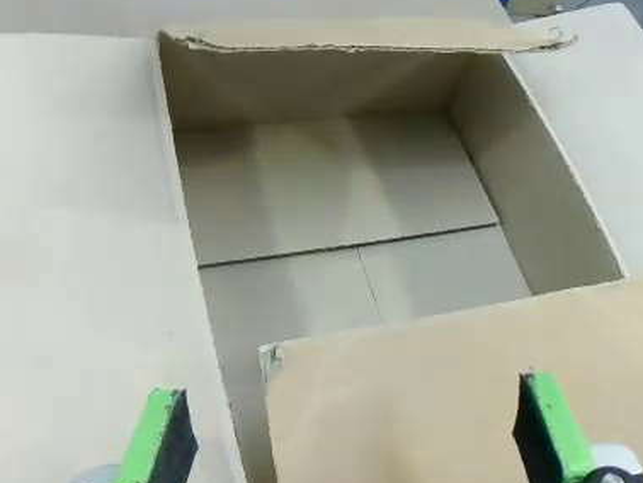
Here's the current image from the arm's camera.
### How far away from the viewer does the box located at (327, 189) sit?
452 mm.

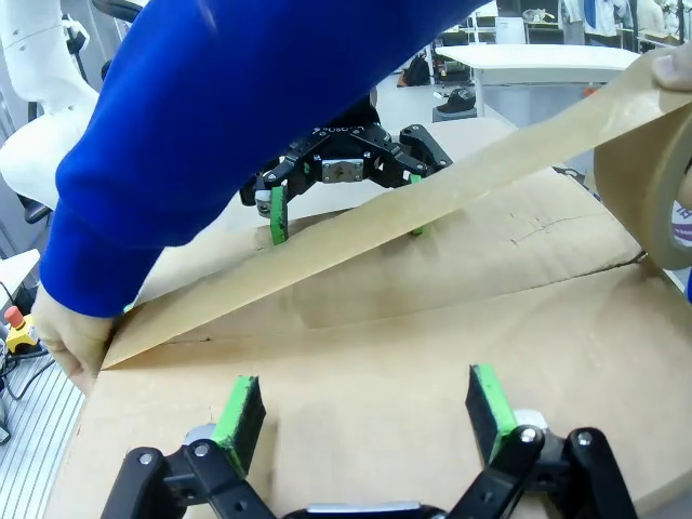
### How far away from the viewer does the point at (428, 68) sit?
4066 mm.

